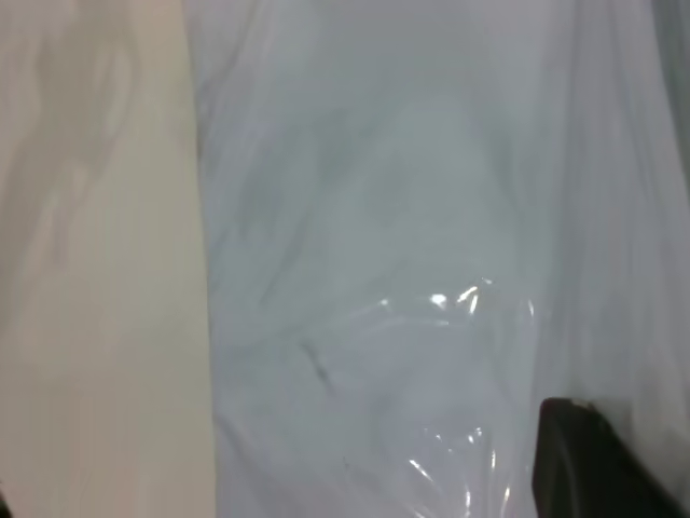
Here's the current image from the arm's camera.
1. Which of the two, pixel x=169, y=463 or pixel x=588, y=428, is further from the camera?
Pixel x=169, y=463
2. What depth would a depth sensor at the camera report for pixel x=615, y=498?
Around 9.1 cm
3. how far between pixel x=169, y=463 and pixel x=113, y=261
Around 11.0 cm
